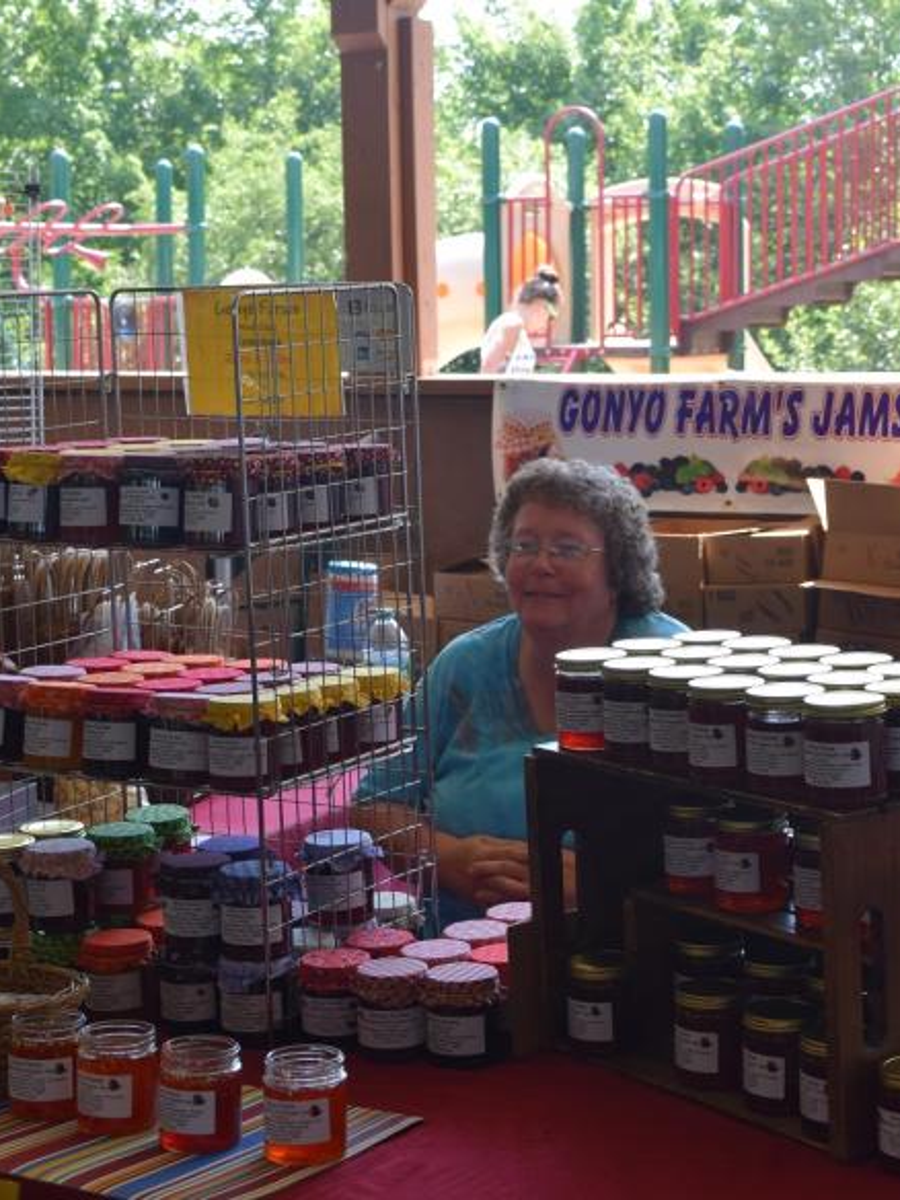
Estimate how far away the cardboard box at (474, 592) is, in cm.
545.7
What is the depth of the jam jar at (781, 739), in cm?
232.2
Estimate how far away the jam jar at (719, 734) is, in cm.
239.1
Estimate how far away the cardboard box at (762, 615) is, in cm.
515.6
